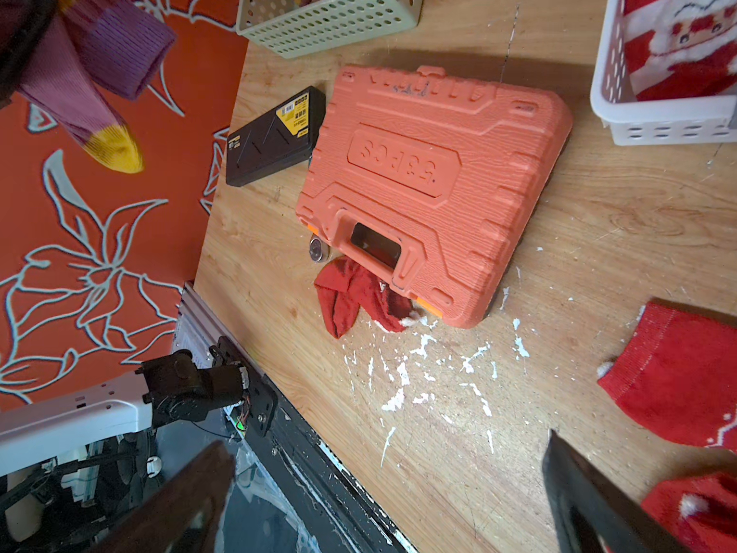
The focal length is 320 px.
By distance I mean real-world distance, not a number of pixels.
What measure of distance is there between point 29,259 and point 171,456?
18.35 inches

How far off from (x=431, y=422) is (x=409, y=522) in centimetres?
10.8

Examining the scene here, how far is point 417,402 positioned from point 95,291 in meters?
0.673

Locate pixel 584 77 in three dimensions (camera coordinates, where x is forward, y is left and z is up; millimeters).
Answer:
(263, -185, 158)

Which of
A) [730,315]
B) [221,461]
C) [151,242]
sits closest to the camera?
[221,461]

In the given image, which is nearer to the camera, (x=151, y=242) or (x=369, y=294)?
(x=369, y=294)

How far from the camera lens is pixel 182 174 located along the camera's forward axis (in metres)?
0.695

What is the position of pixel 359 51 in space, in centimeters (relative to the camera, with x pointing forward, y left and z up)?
(44.4, 1.2, 29.0)

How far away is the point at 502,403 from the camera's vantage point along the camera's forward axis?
0.295m

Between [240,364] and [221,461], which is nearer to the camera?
[221,461]

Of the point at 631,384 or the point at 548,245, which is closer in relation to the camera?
the point at 631,384

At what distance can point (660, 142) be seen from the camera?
22.0 centimetres

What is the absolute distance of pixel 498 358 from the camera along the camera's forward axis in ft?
0.984

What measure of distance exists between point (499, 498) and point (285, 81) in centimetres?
62.0

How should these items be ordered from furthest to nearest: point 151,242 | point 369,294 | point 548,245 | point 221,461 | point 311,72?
1. point 151,242
2. point 311,72
3. point 369,294
4. point 548,245
5. point 221,461

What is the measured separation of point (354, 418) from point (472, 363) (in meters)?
0.178

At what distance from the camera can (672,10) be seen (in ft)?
0.607

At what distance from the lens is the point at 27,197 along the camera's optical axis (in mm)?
557

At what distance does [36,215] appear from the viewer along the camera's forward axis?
57.2 centimetres

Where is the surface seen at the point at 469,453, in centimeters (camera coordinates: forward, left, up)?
(31.4, -10.0, -16.2)

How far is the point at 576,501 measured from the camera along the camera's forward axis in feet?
0.261

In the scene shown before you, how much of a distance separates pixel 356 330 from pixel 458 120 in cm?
25.7

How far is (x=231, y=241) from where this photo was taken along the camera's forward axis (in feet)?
2.118
